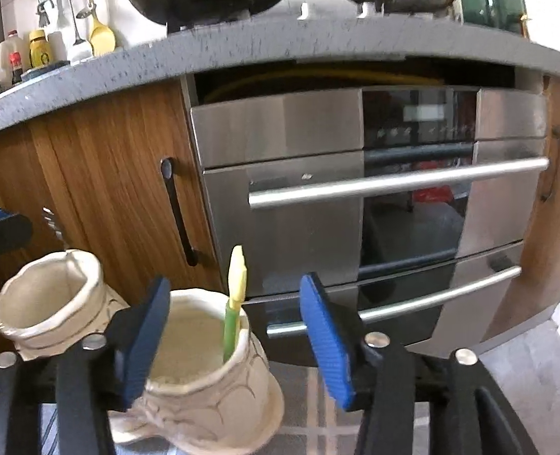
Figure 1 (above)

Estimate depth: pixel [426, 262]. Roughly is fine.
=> 19 inches
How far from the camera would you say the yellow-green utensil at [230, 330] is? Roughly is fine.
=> 7 inches
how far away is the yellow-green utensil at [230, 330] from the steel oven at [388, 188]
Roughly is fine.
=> 10 inches
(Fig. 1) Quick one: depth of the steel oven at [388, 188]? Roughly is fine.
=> 14 inches
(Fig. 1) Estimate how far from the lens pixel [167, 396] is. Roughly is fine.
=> 5 inches
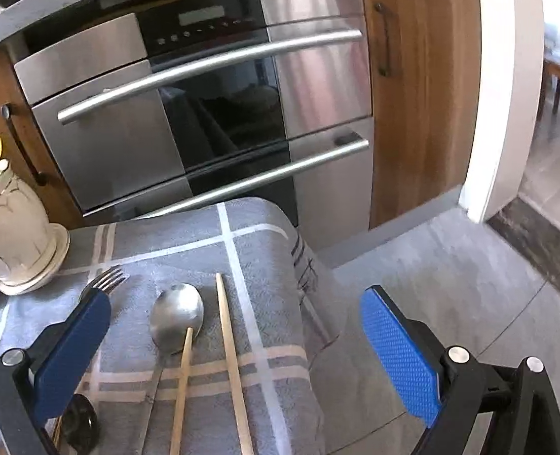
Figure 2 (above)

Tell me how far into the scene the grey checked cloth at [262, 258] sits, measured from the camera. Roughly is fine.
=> 10 inches
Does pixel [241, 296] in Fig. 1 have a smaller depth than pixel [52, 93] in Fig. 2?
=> Yep
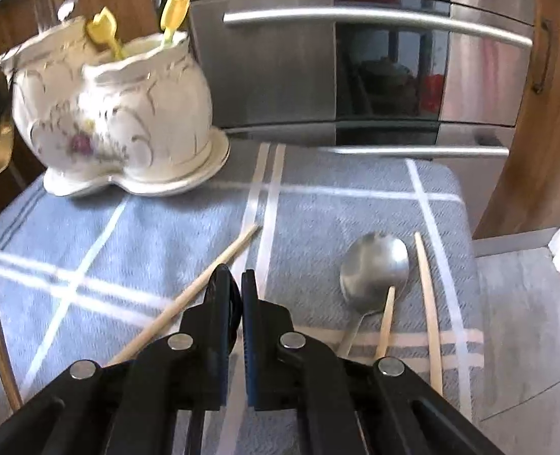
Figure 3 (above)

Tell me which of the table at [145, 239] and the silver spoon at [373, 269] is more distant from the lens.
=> The table
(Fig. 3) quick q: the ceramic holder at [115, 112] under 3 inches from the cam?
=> Nope
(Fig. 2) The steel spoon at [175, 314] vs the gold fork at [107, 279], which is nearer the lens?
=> The steel spoon
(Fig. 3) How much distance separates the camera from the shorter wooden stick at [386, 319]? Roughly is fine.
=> 6 inches
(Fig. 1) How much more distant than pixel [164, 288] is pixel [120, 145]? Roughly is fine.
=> 9 inches
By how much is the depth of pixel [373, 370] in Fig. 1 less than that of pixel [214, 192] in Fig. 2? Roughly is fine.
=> 17 inches
